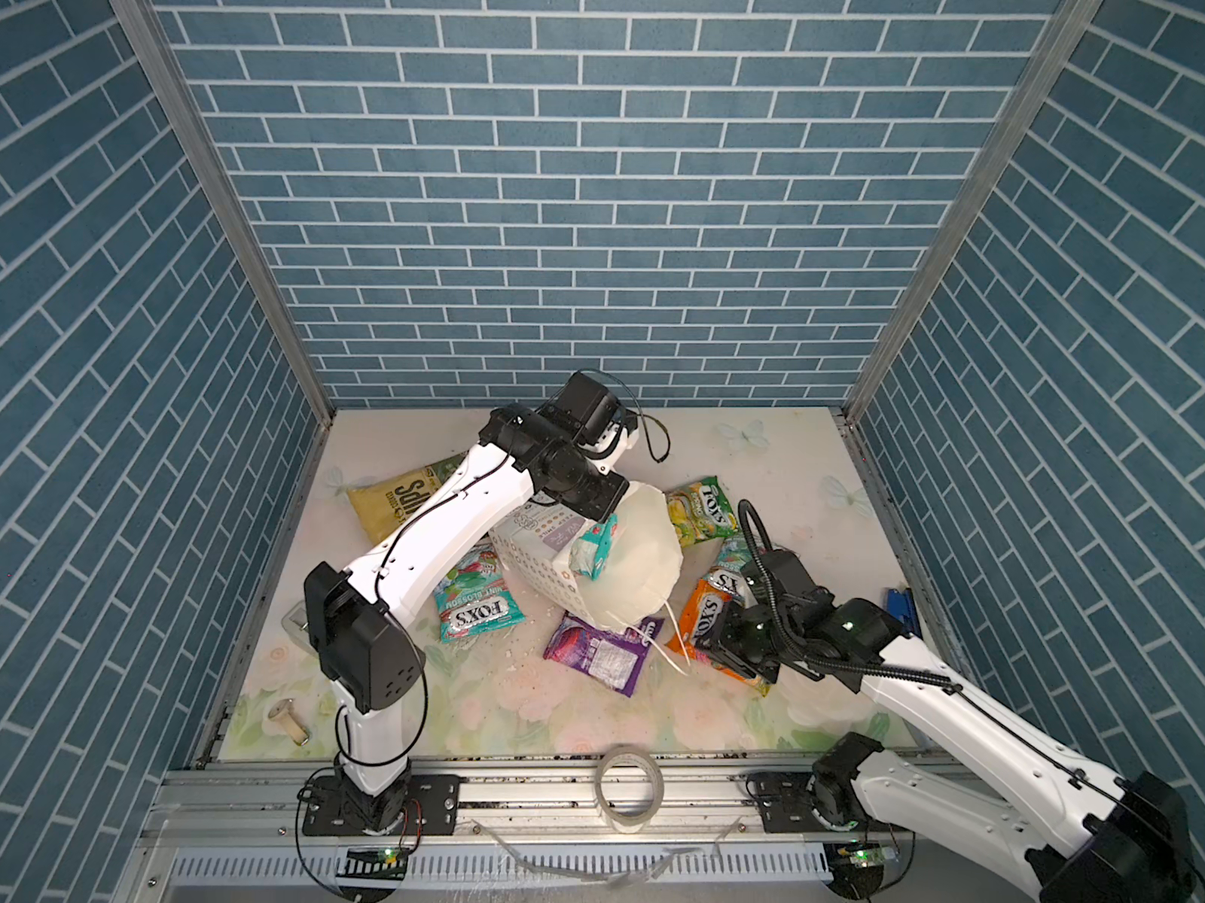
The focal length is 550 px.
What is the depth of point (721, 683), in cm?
86.2
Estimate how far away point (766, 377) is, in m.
1.205
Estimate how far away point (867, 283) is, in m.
1.032
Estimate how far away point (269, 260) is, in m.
0.991
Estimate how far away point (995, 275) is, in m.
0.868
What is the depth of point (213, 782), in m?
0.784
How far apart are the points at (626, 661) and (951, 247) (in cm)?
89.5
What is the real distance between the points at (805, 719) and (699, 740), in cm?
16.7
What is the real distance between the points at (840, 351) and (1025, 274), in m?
0.364
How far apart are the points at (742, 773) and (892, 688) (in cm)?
37.3
